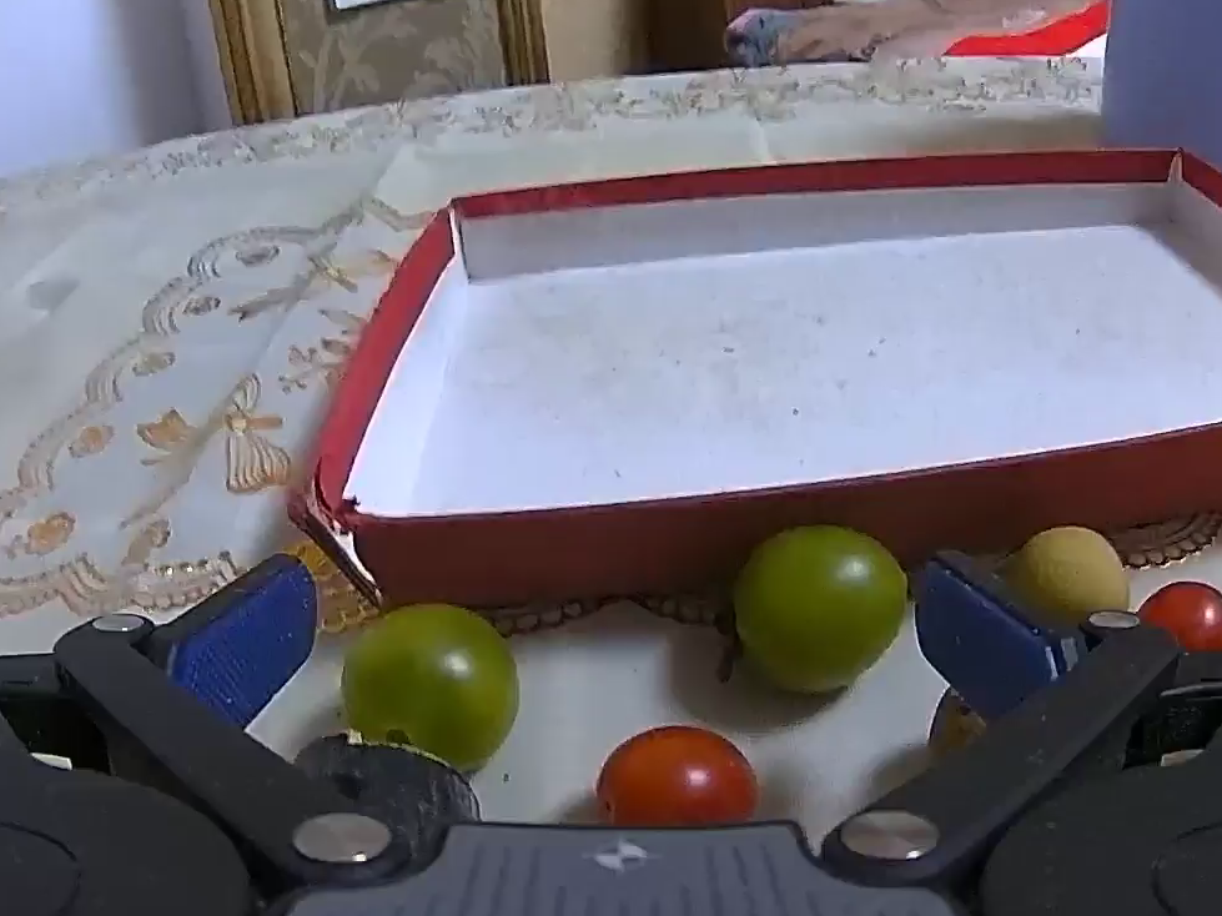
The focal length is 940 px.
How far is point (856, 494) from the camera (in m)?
0.184
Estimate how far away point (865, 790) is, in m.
0.157
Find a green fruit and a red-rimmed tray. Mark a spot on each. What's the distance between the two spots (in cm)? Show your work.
Green fruit: at (816, 598), depth: about 17.0 cm
Red-rimmed tray: at (609, 383), depth: about 28.7 cm
Offset in the image plane: about 5.3 cm
Depth offset = 28.7 - 17.0 = 11.7 cm
Straight-line distance = sqrt(offset in the image plane^2 + depth offset^2) = sqrt(5.3^2 + 11.7^2) = 12.8 cm
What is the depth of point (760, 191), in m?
0.350
